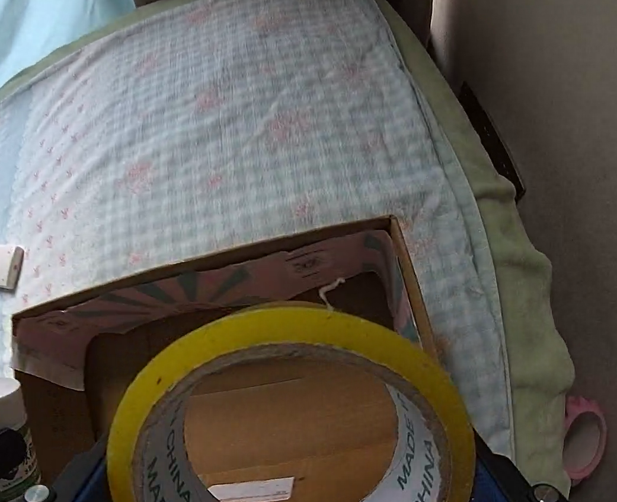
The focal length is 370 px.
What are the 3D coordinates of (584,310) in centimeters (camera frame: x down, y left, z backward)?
(6.3, -39.2, -40.5)

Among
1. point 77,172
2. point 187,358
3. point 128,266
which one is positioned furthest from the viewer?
point 77,172

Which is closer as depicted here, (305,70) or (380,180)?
(380,180)

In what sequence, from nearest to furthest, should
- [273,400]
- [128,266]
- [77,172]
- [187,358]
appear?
1. [187,358]
2. [273,400]
3. [128,266]
4. [77,172]

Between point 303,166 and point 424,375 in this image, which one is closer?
point 424,375

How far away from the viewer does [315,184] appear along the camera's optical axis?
348 millimetres

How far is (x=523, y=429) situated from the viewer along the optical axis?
25.9cm

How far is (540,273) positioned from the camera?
318 millimetres

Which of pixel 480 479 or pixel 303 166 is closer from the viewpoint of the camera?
pixel 480 479

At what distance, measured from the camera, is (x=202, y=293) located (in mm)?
266

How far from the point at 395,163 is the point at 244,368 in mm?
240

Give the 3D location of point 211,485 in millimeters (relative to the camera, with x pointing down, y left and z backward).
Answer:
(176, 74, -229)

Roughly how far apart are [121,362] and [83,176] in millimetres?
243

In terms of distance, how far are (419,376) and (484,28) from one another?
2.112ft

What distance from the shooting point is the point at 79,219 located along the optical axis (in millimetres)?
370

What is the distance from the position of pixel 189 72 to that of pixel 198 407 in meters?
0.404

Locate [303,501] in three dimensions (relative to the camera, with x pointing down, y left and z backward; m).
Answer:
(0.151, 0.002, -0.185)

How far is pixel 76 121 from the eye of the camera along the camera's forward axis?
16.84 inches

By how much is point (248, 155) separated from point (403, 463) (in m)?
0.328

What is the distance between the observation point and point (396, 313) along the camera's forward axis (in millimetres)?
265

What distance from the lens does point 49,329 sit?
0.850ft

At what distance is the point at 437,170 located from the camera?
0.341 metres

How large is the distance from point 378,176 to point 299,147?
85mm
